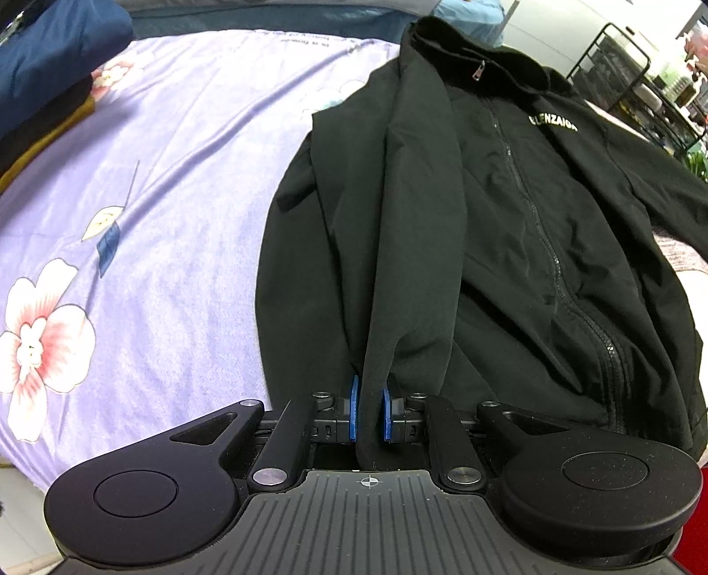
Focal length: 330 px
Distance between point column 161, row 444 and point column 262, row 73 please
(Unit: inches) Round it.
18 in
In the actual world, point column 597, row 330 is how far from point column 253, row 284 (inches)? Round it.
12 in
Could you figure out which of point column 496, row 60 and point column 253, row 284 is farther away?
point column 496, row 60
I want to know how far point column 496, row 60 is from point column 299, row 150. (Unit: inches) Round it.
12 in
At what distance from the camera does point column 597, row 330 appear (inches)? Round it.
9 in
